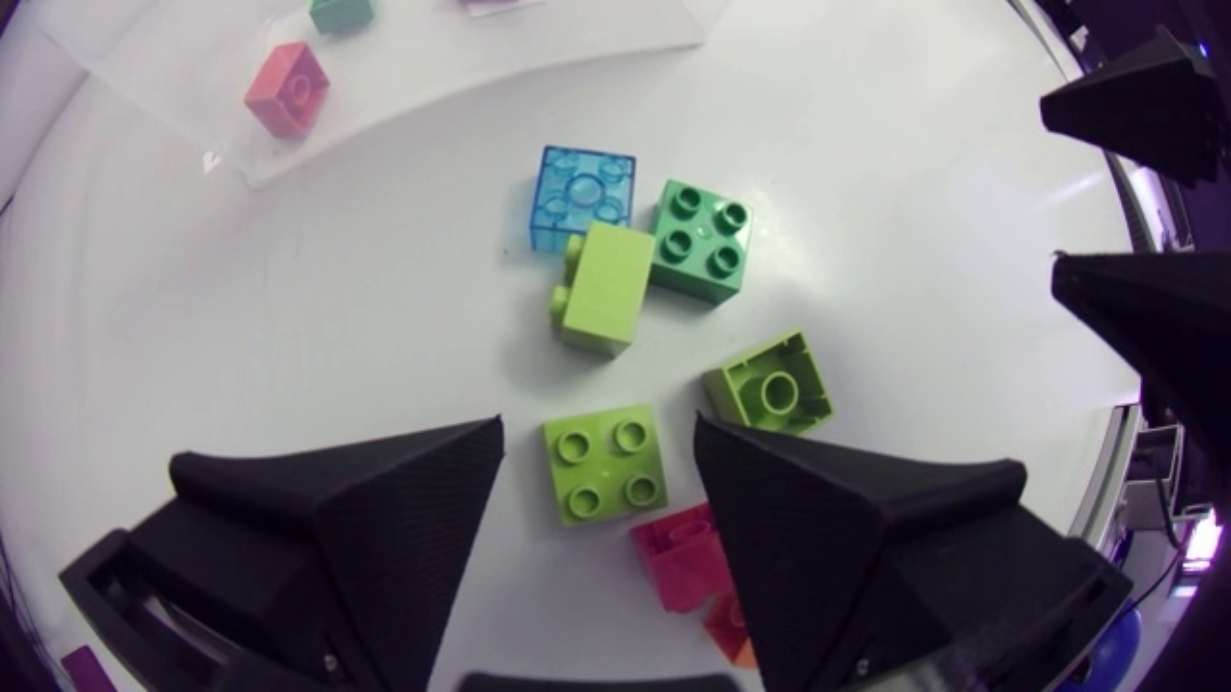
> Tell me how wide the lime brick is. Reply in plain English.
Width-wise, the lime brick comes in at 3.2 cm.
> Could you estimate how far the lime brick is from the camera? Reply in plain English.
Measured from the camera, the lime brick is 11.8 cm away.
